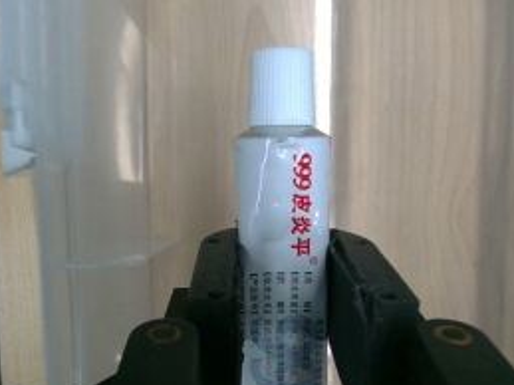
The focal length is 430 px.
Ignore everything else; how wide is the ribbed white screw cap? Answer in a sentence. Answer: Width-wise, the ribbed white screw cap comes in at 14 millimetres.
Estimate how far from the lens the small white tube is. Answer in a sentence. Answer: The estimated depth of the small white tube from the camera is 93 millimetres.
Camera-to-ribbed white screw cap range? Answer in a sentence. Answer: The z-distance from the camera to the ribbed white screw cap is 93 millimetres.
